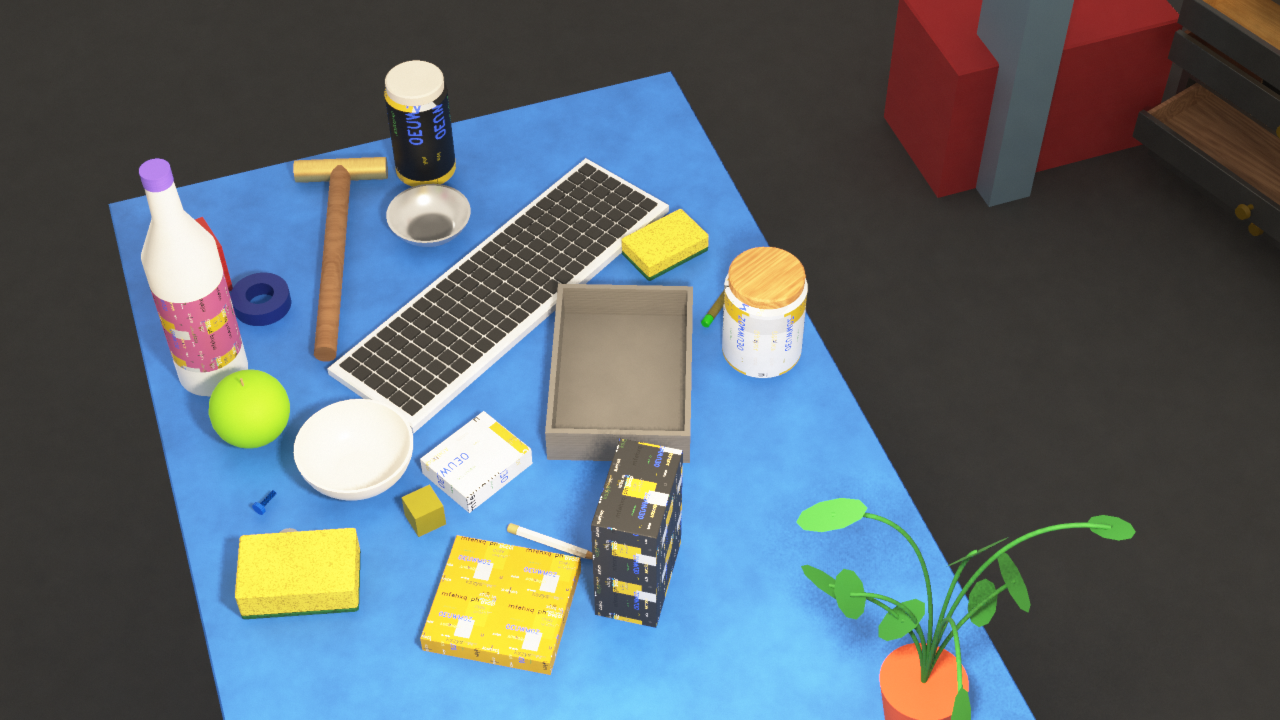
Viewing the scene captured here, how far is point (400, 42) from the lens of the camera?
11.607 feet

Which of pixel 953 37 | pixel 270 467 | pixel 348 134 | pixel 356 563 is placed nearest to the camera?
pixel 356 563

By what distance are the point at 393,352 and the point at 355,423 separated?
106mm

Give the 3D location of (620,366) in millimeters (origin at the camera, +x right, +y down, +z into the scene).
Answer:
(-21, 7, 1926)

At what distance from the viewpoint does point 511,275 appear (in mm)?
2001

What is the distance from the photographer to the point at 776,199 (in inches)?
127.39

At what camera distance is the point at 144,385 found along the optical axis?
116.22 inches

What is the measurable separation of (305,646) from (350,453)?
23.4cm

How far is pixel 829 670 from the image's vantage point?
1.68m

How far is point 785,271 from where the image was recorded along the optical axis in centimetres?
184.9

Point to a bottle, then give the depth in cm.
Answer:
(188,288), 177.8 cm

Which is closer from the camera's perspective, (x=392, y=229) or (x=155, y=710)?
(x=392, y=229)

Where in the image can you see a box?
(637, 532)

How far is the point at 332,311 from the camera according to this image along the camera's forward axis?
195.3 cm

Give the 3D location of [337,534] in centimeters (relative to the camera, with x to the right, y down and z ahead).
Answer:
(-30.0, 17.3, 173.6)

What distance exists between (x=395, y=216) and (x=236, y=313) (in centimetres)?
22.1

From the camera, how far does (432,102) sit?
202.2 centimetres

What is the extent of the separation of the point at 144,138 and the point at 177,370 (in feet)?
5.21

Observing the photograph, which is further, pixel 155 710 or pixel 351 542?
pixel 155 710
